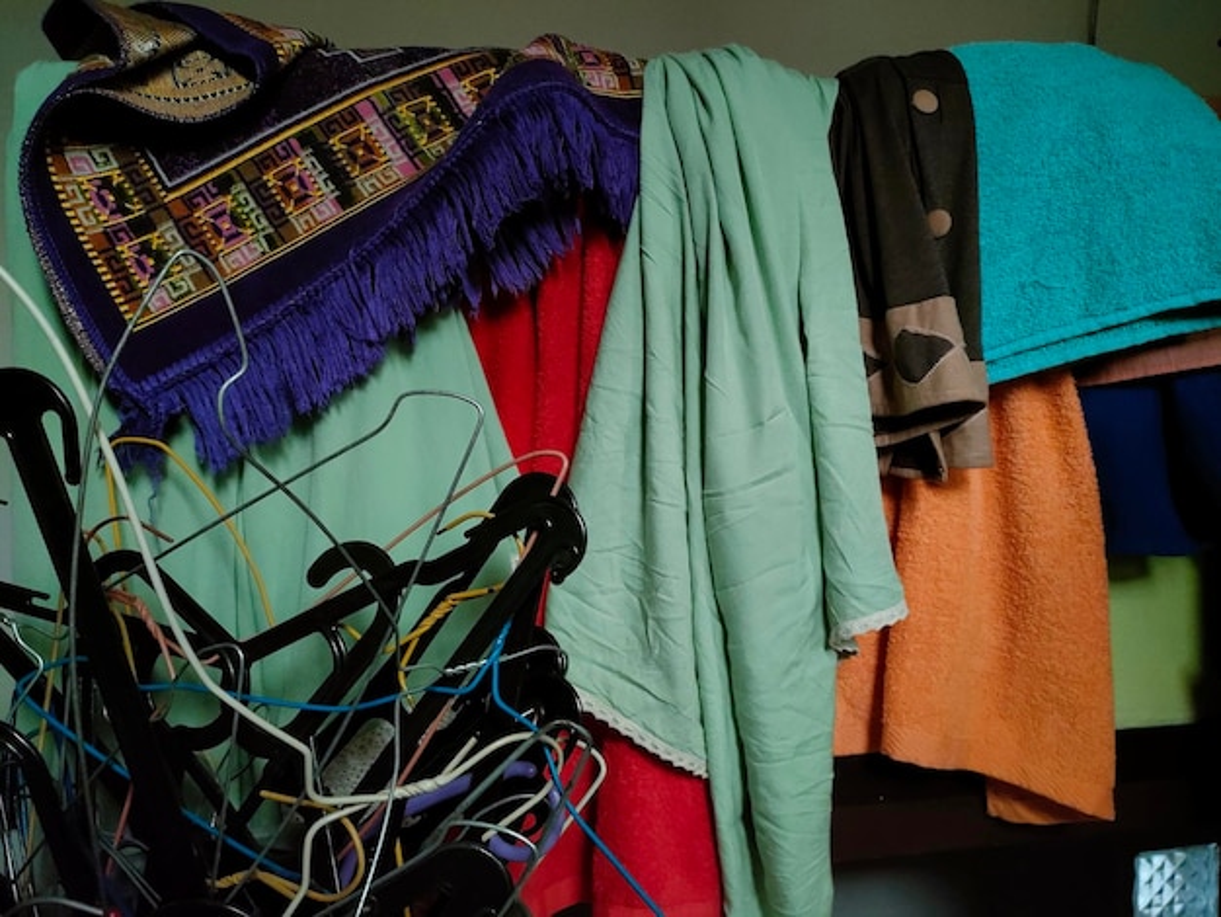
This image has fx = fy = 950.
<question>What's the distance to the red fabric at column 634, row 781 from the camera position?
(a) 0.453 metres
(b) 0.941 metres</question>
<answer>b</answer>
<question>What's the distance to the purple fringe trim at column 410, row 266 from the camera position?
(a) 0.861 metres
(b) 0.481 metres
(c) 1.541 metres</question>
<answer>a</answer>
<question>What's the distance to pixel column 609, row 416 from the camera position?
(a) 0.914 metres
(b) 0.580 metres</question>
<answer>a</answer>
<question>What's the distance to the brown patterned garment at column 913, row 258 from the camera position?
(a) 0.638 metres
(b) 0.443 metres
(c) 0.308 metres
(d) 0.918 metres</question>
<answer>d</answer>
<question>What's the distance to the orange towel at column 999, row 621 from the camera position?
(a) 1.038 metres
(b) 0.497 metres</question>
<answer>a</answer>
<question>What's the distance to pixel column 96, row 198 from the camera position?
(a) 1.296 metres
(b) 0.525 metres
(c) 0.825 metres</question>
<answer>c</answer>
